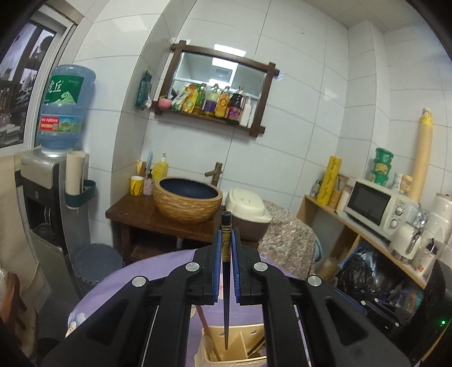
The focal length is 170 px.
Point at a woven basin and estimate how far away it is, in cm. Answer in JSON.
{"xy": [181, 199], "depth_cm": 76.4}
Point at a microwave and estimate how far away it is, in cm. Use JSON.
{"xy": [371, 205], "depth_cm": 75.0}
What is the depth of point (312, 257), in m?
0.933
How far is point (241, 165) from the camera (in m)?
1.199
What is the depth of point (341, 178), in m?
1.077
